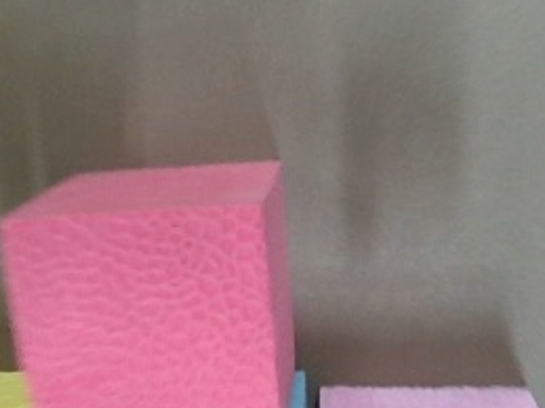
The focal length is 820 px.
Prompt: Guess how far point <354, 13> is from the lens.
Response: 8.5 inches

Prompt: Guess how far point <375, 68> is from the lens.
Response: 8.6 inches

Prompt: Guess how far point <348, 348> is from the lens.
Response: 9.3 inches

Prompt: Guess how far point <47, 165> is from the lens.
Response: 9.1 inches

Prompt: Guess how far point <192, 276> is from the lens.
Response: 6.7 inches

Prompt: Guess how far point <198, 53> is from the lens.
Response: 8.7 inches

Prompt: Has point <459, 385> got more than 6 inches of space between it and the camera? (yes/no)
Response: Yes

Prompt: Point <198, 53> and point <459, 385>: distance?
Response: 4.7 inches

